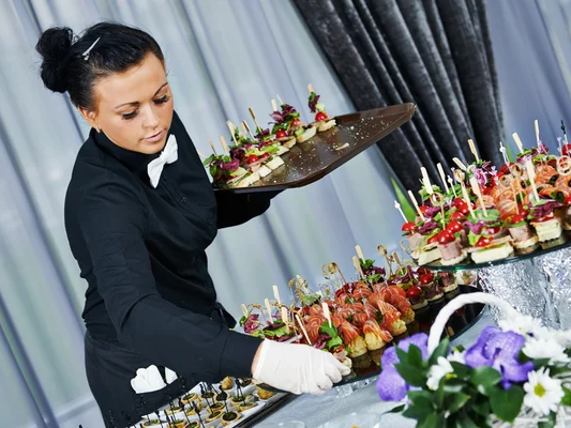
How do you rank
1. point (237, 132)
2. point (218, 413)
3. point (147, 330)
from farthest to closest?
point (237, 132), point (218, 413), point (147, 330)

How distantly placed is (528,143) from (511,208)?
161 inches

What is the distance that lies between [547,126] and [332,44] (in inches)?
78.4

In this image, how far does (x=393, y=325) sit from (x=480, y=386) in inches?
40.6

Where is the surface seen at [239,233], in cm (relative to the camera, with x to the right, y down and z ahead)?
(-28, 12, 477)

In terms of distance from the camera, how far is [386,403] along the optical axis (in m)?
1.81

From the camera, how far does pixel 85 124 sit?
14.0 ft

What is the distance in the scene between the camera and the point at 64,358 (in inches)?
167

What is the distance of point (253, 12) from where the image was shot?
4.78 meters

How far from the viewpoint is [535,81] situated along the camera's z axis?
5.73m

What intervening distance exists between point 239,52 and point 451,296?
2.90 meters

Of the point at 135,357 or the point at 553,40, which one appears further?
the point at 553,40

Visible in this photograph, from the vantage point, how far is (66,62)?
2.03 m

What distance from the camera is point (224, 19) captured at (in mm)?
4702

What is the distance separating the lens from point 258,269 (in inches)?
190

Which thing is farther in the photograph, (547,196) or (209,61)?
(209,61)

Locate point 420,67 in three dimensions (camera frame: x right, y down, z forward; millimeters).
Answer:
(825, -894, 4854)

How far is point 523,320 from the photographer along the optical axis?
1.21 meters

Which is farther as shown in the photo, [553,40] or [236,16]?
[553,40]

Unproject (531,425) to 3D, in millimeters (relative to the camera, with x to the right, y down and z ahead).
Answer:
(352, 302, 1133)

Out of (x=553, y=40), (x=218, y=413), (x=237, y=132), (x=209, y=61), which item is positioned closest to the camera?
(x=218, y=413)

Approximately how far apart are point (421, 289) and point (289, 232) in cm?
266

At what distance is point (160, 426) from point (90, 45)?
1011mm
